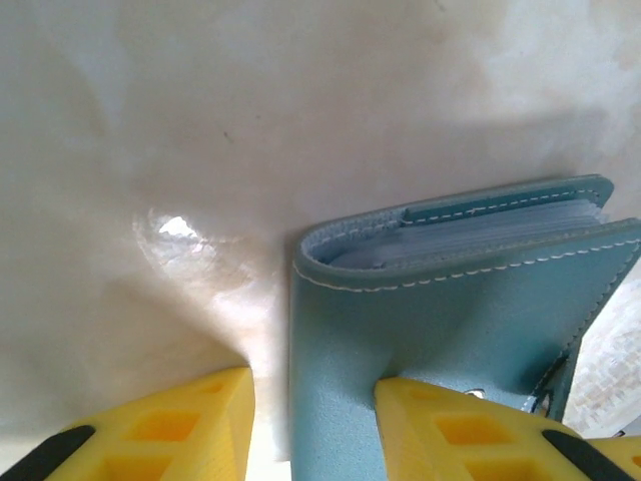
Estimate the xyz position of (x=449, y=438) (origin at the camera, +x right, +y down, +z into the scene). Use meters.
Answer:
(0.024, 0.035, 0.070)

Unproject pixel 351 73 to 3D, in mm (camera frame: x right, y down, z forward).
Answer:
(5, -25, 57)

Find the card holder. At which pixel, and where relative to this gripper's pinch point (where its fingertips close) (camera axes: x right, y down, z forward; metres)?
[431,331], offset (0.022, -0.017, -0.017)

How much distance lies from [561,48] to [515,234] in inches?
1.36

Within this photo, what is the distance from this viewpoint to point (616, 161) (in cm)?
10.3

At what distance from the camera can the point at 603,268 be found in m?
0.079

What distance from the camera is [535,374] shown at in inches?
4.06

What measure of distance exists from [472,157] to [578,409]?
33.2cm

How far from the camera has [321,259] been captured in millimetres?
72

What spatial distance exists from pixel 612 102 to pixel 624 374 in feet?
1.024

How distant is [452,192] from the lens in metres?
0.083

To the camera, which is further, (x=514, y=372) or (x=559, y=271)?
(x=514, y=372)

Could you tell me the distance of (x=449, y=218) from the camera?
79mm

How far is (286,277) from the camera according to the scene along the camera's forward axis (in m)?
0.077

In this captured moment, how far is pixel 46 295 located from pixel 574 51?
99 mm

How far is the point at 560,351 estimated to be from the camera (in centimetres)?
9.8

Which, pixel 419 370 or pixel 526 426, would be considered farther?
pixel 419 370
